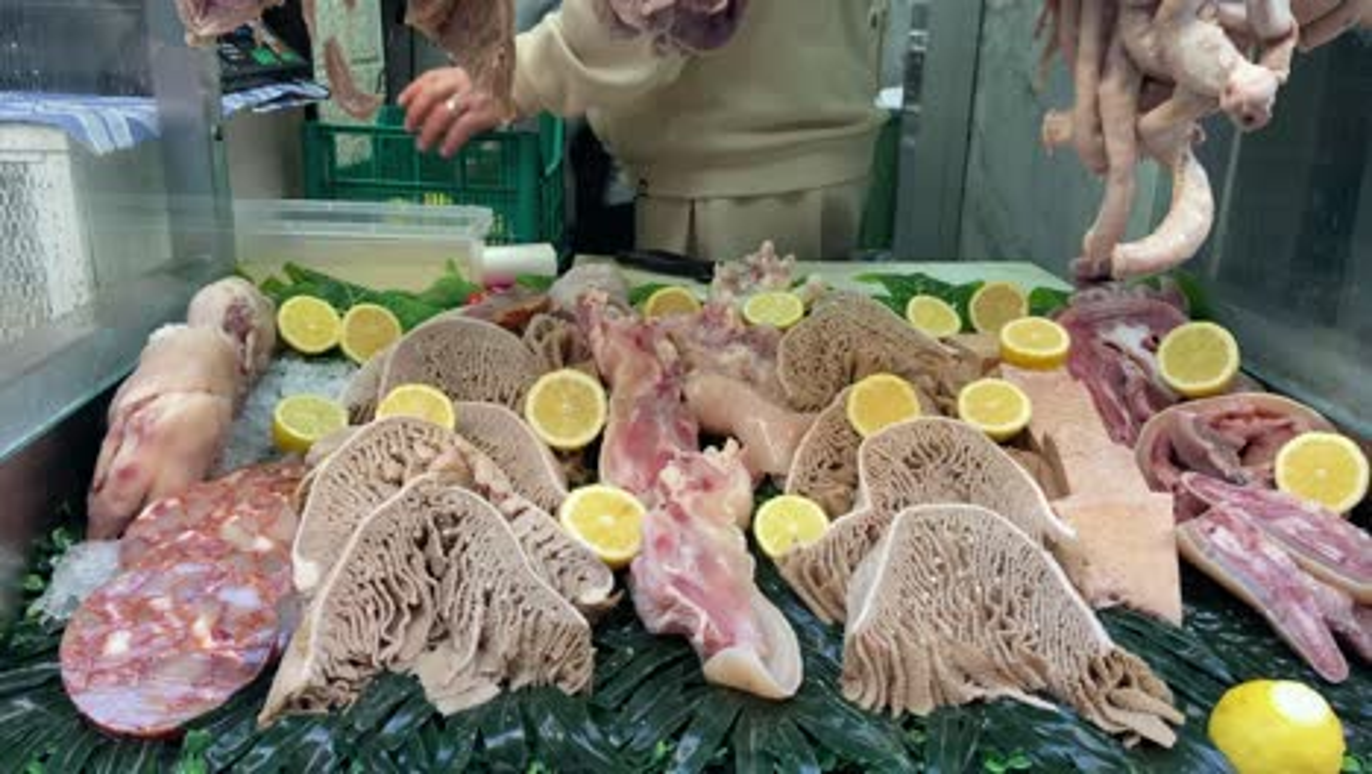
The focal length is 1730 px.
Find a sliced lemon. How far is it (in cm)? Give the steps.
Pixel: (605, 523)
Opposite edges: (570, 494), (637, 549)
Apparent size = √((637 - 570)² + (549 - 494)²) = 87 px
Real size ≈ 6.7 cm
Depth = focal length × real size / apparent size = 1730 × 6.7 / 87 = 133.2 cm
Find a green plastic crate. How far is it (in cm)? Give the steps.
Pixel: (447, 180)
Opposite edges: (306, 153), (564, 189)
Apparent size = √((564 - 306)² + (189 - 153)²) = 260 px
Real size ≈ 34.3 cm
Depth = focal length × real size / apparent size = 1730 × 34.3 / 260 = 228.2 cm
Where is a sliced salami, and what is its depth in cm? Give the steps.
Pixel: (168, 643)
Opposite edges: (68, 690), (274, 590)
Apparent size = √((274 - 68)² + (690 - 590)²) = 229 px
Real size ≈ 15.9 cm
Depth = focal length × real size / apparent size = 1730 × 15.9 / 229 = 120.1 cm
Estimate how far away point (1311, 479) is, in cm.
142.4
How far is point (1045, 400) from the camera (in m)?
1.516
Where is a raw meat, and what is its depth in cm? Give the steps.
Pixel: (986, 628)
Opposite edges: (854, 576), (1182, 716)
Apparent size = √((1182 - 854)² + (716 - 576)²) = 357 px
Real size ≈ 25.0 cm
Depth = focal length × real size / apparent size = 1730 × 25.0 / 357 = 121.1 cm
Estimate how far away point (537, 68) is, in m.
1.876
